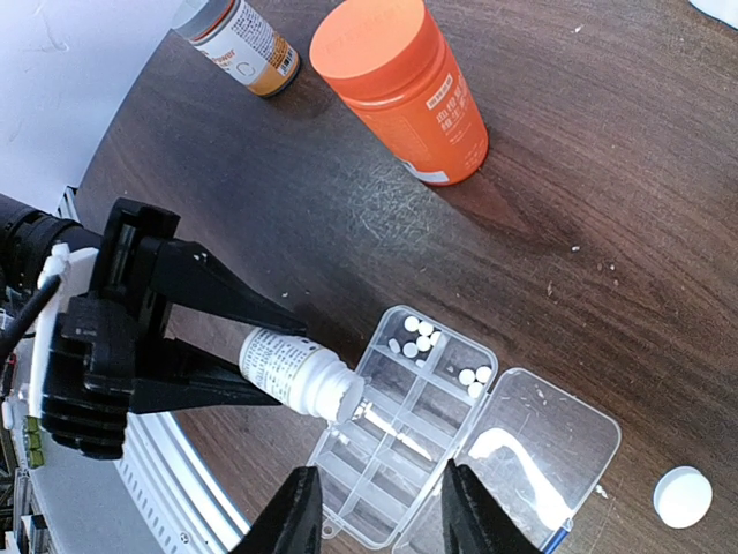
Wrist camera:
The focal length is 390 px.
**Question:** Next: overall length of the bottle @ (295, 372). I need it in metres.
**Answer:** Roughly 0.061 metres at its longest.

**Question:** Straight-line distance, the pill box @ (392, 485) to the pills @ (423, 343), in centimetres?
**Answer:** About 8.2 centimetres.

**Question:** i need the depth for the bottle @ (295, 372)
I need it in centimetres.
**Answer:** Roughly 16.5 centimetres.

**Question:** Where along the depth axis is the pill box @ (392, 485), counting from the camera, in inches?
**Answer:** I'd estimate 7.6 inches.

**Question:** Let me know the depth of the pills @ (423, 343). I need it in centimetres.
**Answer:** 20.5 centimetres.

